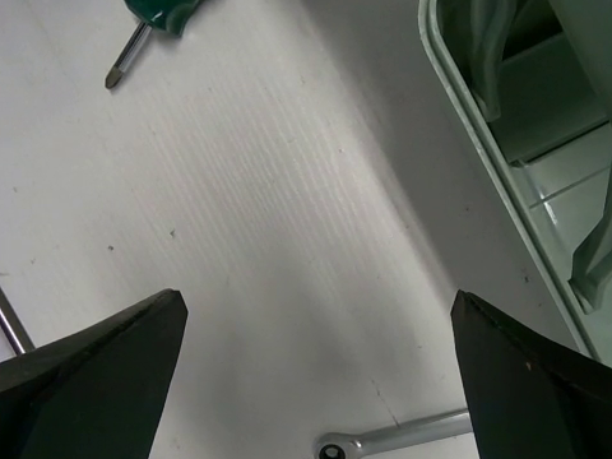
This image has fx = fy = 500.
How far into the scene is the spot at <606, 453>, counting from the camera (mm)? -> Estimated at 63 millimetres.
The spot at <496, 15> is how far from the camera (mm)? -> It's roughly 126 millimetres from the lens.
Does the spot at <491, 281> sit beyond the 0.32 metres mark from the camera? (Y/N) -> N
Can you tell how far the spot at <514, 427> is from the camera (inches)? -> Roughly 3.8 inches.
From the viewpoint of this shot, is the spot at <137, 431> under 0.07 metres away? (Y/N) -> N
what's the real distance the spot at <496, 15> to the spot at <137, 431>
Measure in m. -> roughly 0.135 metres
